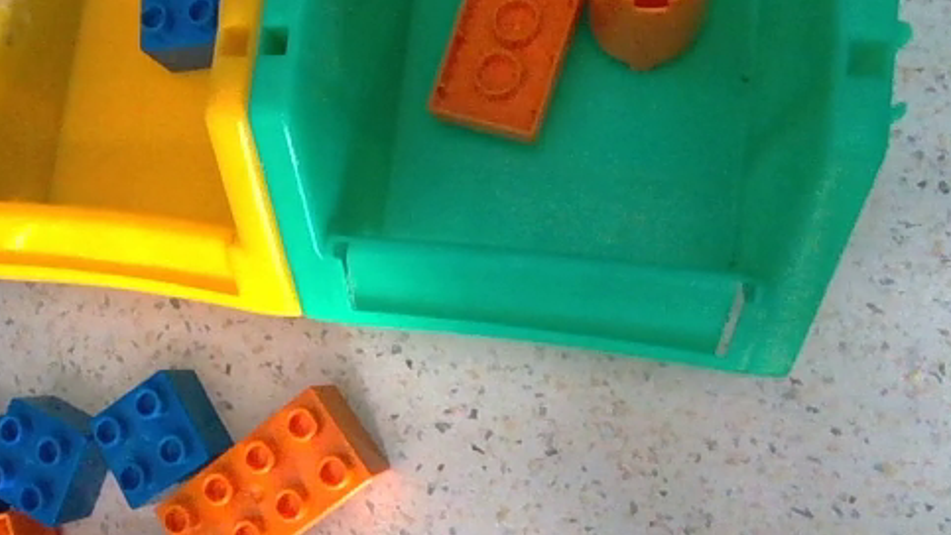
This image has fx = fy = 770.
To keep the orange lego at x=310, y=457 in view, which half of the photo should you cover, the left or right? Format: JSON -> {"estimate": "right"}
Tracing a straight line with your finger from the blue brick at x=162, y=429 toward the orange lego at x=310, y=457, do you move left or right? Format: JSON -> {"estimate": "right"}
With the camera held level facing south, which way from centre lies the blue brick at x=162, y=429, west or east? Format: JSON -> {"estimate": "east"}
